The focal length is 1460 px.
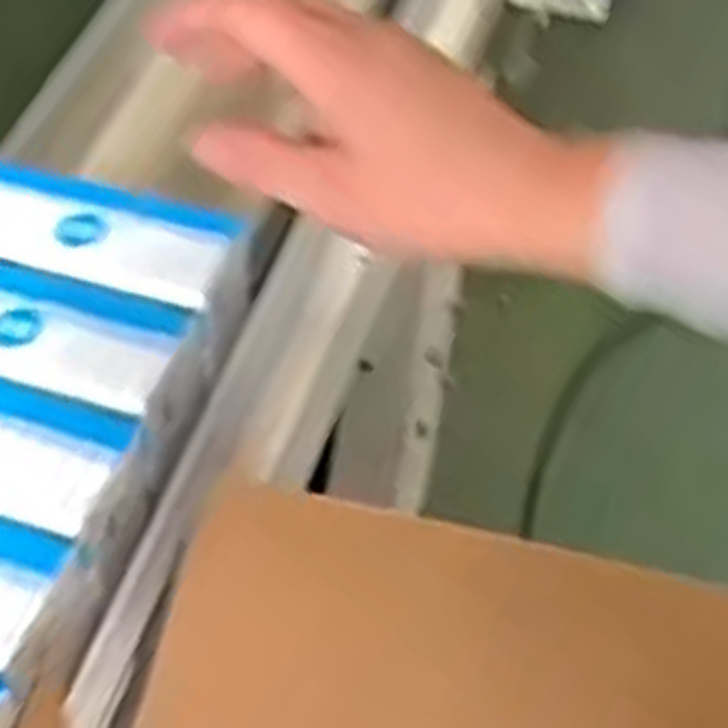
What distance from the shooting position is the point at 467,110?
484 mm

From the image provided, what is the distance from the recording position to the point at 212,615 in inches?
22.13

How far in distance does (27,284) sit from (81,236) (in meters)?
0.036

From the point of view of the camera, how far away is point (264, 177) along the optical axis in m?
0.496

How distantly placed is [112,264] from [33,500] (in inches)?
4.95

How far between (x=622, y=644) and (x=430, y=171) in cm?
21.9

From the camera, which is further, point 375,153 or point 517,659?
point 517,659

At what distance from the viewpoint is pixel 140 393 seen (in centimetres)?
60.5

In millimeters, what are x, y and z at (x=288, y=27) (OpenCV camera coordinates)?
(-25, -112, 478)

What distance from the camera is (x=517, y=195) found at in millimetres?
491

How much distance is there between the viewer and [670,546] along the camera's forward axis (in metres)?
1.814

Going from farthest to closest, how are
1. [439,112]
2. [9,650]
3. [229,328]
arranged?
[229,328], [9,650], [439,112]

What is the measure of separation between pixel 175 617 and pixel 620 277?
21.3 centimetres

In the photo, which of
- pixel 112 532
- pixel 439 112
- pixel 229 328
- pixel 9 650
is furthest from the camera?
pixel 229 328

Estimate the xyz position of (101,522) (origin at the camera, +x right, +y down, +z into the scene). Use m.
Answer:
(-0.105, 0.063, 0.585)

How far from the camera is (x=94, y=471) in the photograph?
0.580 metres

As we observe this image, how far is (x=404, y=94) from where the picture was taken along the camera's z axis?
480mm

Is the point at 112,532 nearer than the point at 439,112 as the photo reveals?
No

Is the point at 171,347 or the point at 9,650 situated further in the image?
the point at 171,347

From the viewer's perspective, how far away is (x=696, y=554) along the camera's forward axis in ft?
5.963

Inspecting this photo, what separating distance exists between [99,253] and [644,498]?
1.218 m

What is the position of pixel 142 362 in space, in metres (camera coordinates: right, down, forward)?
(-0.093, 0.000, 0.607)

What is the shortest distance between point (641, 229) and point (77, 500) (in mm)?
250
